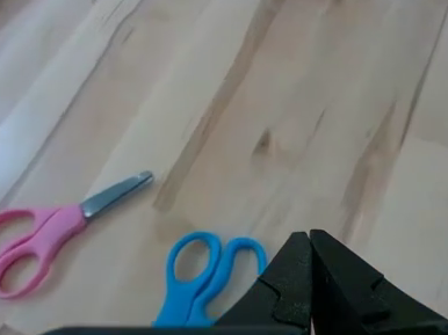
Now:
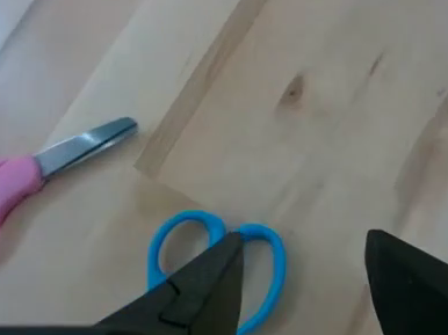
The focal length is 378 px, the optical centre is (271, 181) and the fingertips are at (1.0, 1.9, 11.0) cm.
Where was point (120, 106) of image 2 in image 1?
[140, 163]
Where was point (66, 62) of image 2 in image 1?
[99, 136]
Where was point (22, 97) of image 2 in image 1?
[68, 164]
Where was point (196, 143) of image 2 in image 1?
[196, 184]
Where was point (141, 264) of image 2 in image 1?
[160, 276]
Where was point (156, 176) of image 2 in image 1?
[168, 211]
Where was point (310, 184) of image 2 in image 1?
[281, 205]
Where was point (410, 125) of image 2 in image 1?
[349, 158]
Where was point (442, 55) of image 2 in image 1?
[367, 107]
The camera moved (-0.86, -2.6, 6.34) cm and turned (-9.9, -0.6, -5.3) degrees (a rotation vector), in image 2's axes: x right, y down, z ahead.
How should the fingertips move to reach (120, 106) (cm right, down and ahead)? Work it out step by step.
Same point in image 1: (140, 163)
Lens distortion: small
Without the rotation = (140, 163) rotated by (9.9, 0.6, 5.3) degrees = (146, 84)
Disparity in x = 146 − 120 = 26 px
Pixels from centre = 146 − 271 = -125 px
Depth = (focal length × move right − pixels from centre × move ahead) / disparity = (378 × (-0.86) − (-125) × 6.34) / 26 = (-325.08 − (-792.5)) / 26 = 467.42 / 26 = 18.0 cm
Right of the camera = (x − centre x) × depth / focal length = (120 − 271) × 18.0 / 378 = -7.2 cm
Down from the camera = (y − centre y) × depth / focal length = (106 − 181) × 18.0 / 378 = -3.6 cm
From the fingertips = (right, down, depth) − fingertips = (-7.2, -3.6, 18.0) − (1.0, 1.9, 11.0) = (-8.2, -5.5, 7.0) cm
Would the fingertips close on that exact spot? no
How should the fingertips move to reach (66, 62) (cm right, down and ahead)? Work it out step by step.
Same point in image 1: (99, 136)
Lens distortion: small
Without the rotation = (99, 136) rotated by (9.9, 0.6, 5.3) degrees = (105, 52)
Disparity in x = 105 − 66 = 39 px
Pixels from centre = 105 − 271 = -166 px
Depth = (focal length × move right − pixels from centre × move ahead) / disparity = (378 × (-0.86) − (-166) × 6.34) / 39 = (-325.08 − (-1052.44)) / 39 = 727.36 / 39 = 18.7 cm
Right of the camera = (x − centre x) × depth / focal length = (66 − 271) × 18.7 / 378 = -10.1 cm
Down from the camera = (y − centre y) × depth / focal length = (62 − 181) × 18.7 / 378 = -5.9 cm
From the fingertips = (right, down, depth) − fingertips = (-10.1, -5.9, 18.7) − (1.0, 1.9, 11.0) = (-11.1, -7.8, 7.7) cm
Would the fingertips close on that exact spot? no
